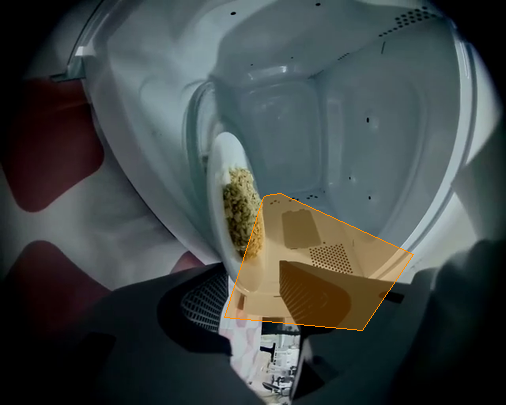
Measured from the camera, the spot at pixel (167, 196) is 0.06 metres away.
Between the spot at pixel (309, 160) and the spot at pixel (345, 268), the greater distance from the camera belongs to the spot at pixel (309, 160).
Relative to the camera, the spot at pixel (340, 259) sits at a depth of 0.16 metres.
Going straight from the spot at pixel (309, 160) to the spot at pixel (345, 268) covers 0.25 metres.
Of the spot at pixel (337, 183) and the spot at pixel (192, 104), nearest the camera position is the spot at pixel (192, 104).
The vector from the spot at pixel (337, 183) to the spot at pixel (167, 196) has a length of 0.32 metres.
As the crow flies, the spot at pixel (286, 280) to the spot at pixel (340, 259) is 0.15 metres.
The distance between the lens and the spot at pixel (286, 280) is 0.08 metres.
